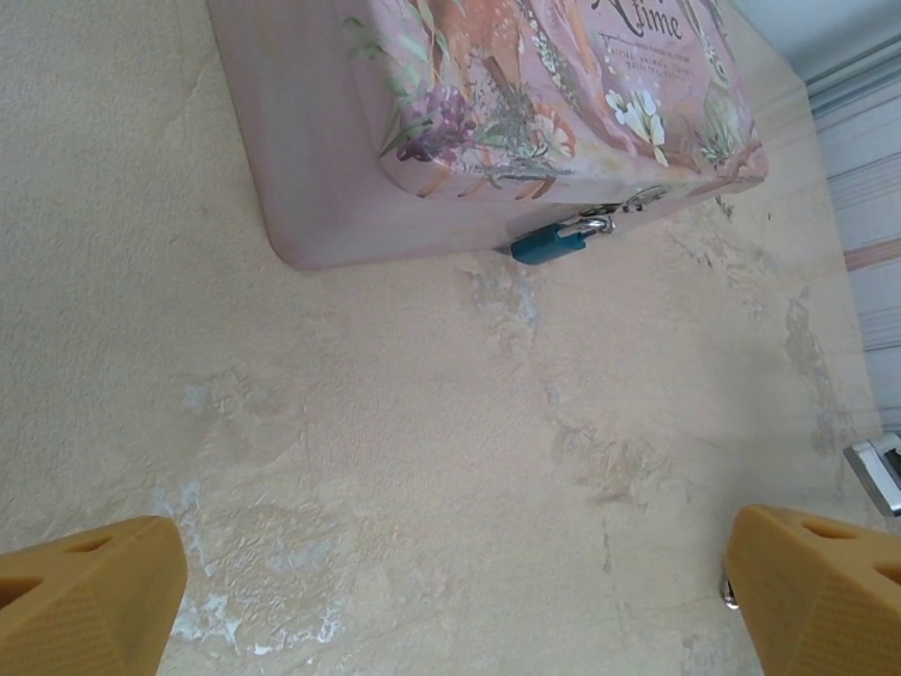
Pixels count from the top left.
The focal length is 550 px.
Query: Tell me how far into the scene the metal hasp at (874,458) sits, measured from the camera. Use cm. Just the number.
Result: 30.3
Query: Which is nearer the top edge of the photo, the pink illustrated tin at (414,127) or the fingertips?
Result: the pink illustrated tin at (414,127)
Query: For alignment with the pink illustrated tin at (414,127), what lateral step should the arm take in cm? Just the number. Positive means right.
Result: -0.8
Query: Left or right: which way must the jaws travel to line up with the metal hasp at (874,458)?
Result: right
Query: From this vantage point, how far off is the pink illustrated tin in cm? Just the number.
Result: 12.7
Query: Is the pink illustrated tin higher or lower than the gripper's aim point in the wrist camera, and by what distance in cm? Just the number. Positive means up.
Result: 5.9
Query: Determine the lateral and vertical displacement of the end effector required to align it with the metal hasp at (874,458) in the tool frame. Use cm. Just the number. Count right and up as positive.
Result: [23.8, -12.3]
